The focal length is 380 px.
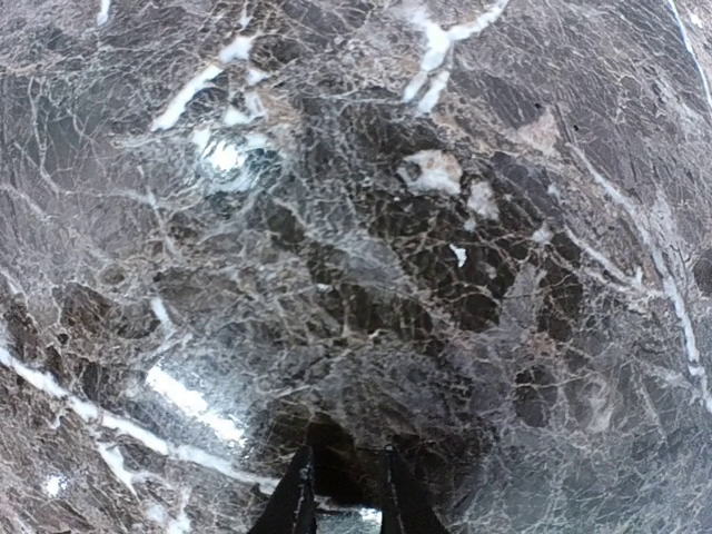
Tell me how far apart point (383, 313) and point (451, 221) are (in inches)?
1.15

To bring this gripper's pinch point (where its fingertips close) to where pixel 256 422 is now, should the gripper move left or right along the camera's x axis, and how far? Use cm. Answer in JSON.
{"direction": "left", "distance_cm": 2.5}

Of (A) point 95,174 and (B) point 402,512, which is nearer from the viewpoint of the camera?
(B) point 402,512

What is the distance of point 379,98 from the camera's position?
96 millimetres

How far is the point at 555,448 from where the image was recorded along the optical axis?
0.316ft

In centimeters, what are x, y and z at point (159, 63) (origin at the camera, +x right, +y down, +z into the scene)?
(-5.7, -6.2, 9.5)

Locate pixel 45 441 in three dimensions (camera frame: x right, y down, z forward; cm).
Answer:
(-10.6, 6.1, 9.6)

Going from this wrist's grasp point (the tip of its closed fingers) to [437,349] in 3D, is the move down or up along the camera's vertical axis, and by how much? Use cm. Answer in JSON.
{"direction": "up", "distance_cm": 3.1}

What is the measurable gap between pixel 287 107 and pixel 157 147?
0.127 feet

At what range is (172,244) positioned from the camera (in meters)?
0.10

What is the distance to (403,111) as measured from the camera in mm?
96

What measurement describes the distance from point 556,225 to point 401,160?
48 millimetres

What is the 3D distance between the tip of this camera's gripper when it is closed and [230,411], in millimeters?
34

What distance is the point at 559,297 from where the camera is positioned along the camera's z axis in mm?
96

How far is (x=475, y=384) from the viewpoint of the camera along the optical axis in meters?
0.10

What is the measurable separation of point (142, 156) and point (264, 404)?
0.08 m

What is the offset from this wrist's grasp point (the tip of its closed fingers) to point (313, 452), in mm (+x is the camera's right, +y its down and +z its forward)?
(-9, -2, 2)

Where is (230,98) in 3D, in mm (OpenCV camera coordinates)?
(-32, -47, 96)

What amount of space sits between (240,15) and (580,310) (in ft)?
0.44

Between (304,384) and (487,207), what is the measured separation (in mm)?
67

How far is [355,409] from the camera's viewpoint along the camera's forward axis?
0.315 ft

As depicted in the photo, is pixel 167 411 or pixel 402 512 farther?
pixel 167 411

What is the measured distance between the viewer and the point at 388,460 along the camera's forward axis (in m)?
0.09

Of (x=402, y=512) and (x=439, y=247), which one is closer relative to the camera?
(x=402, y=512)

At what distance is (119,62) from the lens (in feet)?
0.31
